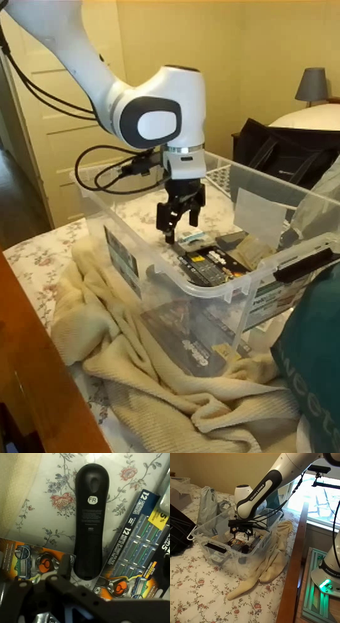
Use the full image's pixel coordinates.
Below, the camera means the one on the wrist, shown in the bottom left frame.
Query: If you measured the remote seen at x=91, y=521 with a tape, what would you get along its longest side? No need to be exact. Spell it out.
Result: nineteen centimetres
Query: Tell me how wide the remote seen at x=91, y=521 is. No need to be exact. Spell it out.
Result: four centimetres
